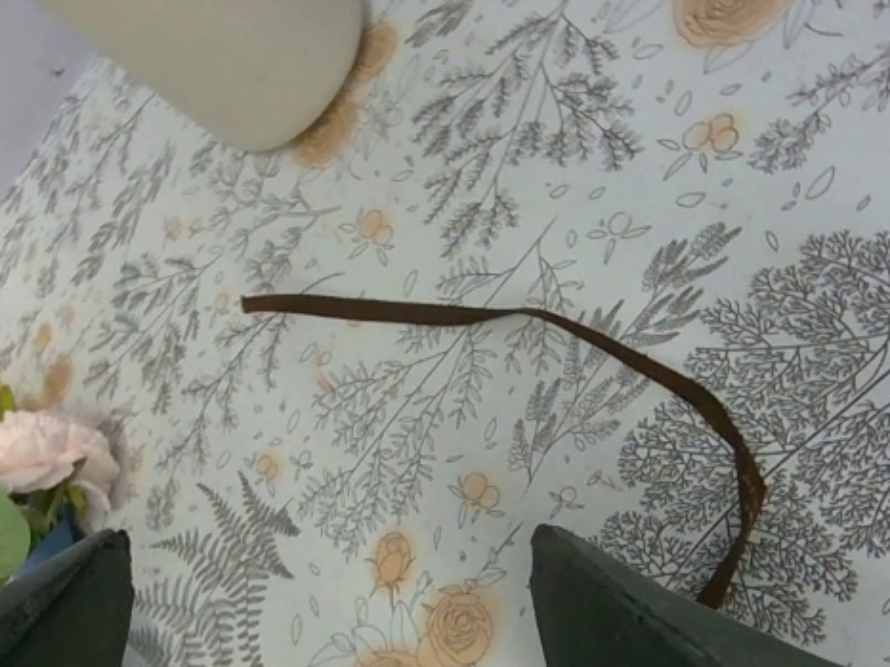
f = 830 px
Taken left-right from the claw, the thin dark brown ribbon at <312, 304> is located 1.0 cm left.
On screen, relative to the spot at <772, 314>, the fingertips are lower.
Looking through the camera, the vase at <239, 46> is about 34.6 cm away.
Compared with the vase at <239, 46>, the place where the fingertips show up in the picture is lower.
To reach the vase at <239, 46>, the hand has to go left.
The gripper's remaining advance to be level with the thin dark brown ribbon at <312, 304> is 20.8 cm.
